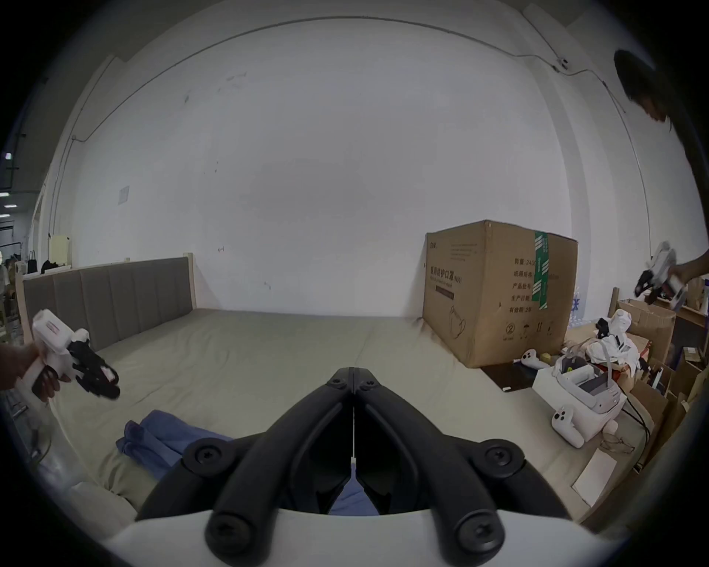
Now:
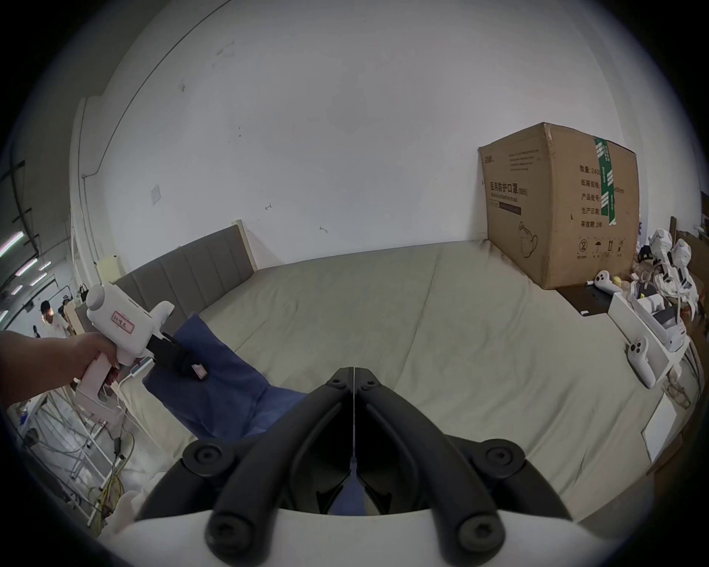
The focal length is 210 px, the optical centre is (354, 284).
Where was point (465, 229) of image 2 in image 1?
[402, 307]
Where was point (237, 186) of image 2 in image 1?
[199, 218]
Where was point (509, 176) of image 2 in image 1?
[448, 263]
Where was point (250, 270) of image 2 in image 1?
[189, 306]
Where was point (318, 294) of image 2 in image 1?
[250, 348]
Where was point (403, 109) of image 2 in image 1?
[367, 187]
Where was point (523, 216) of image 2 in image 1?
[455, 301]
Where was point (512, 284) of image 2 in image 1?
[437, 362]
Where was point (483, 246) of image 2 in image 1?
[416, 324]
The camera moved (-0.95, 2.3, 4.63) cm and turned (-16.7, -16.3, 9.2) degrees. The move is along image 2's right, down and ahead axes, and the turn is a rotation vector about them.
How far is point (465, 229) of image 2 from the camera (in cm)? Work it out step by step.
Match in image 1: (402, 307)
Lens distortion: too large to triangulate
Depth by eye ≈ 102.2 cm
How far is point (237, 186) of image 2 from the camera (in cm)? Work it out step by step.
Match in image 1: (199, 218)
Lens distortion: too large to triangulate
Depth by eye ≈ 118.1 cm
